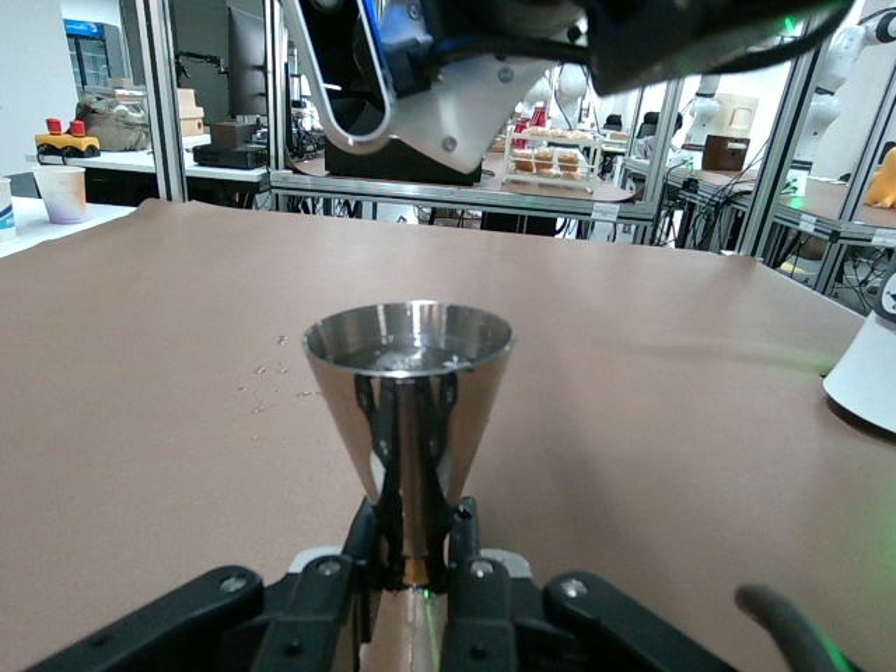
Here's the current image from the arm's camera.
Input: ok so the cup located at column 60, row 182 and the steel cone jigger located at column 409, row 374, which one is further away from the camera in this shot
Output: The cup is deeper.
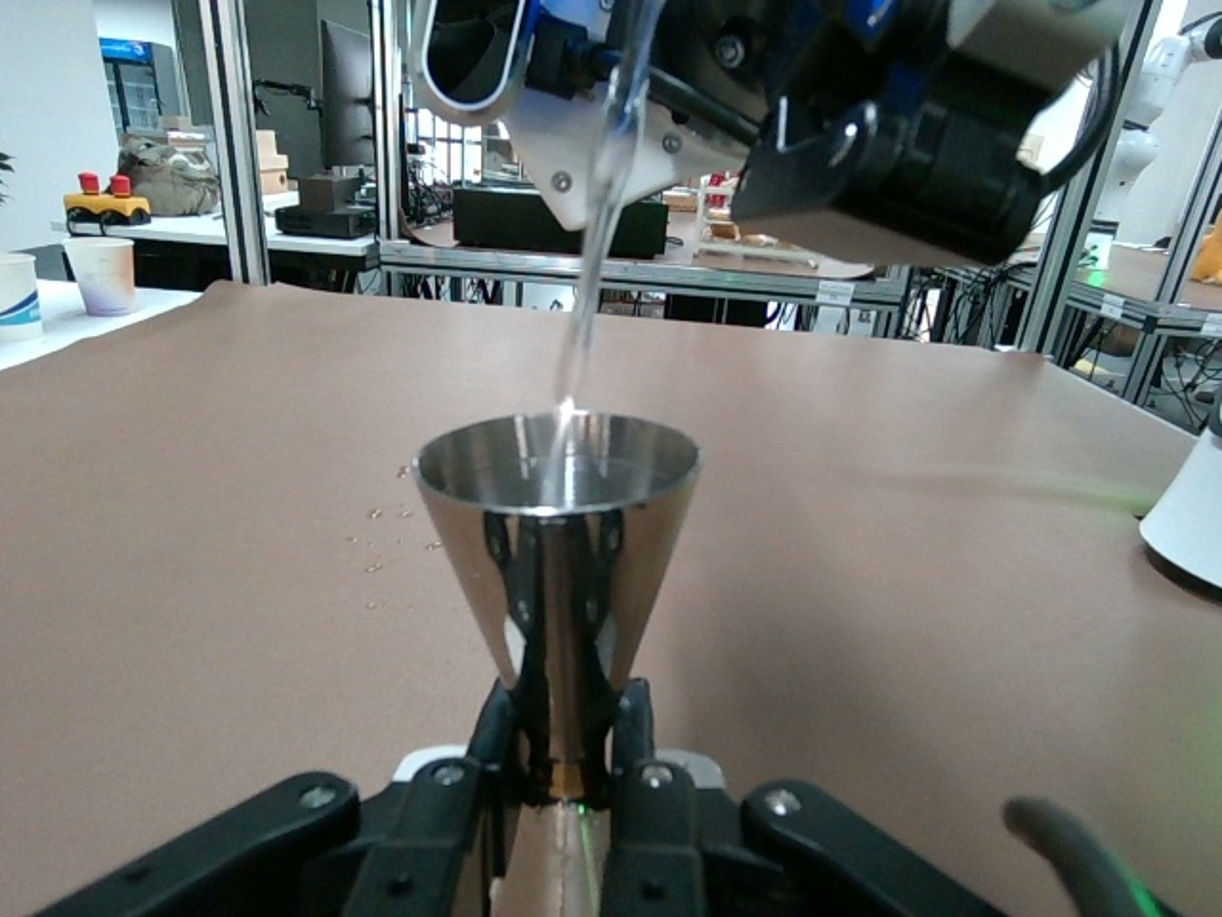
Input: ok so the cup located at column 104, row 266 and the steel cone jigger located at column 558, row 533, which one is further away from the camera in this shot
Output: The cup is deeper.
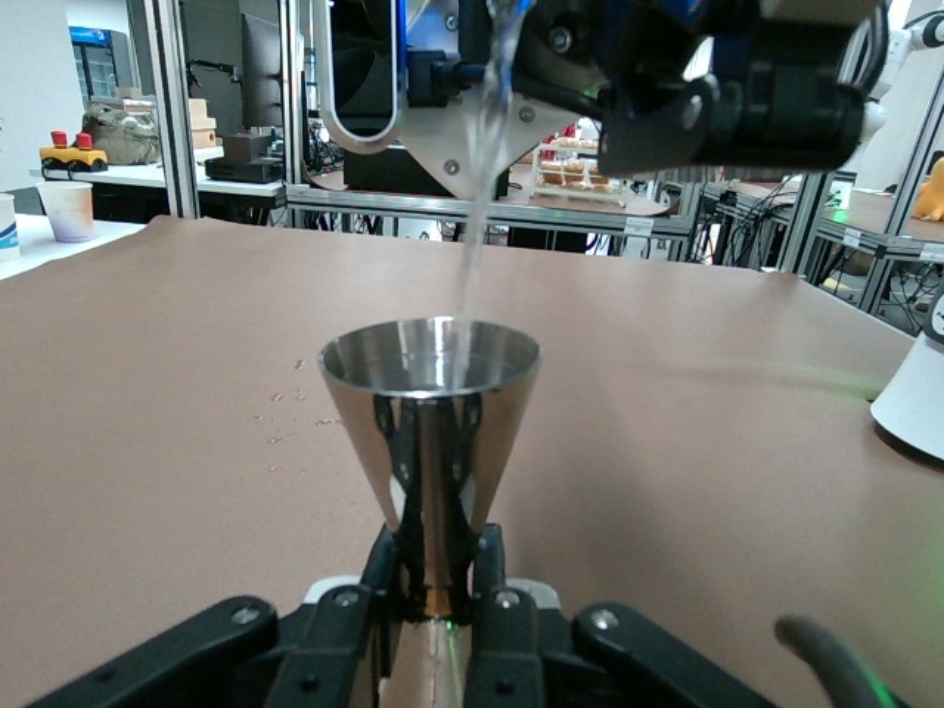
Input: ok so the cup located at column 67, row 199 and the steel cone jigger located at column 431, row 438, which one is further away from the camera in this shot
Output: The cup is deeper.
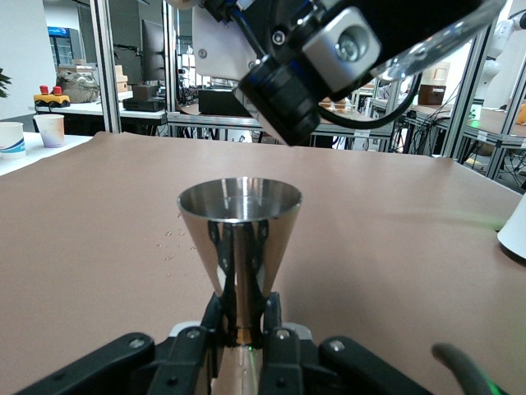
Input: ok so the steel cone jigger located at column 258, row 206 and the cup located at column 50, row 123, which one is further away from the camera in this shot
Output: The cup is deeper.
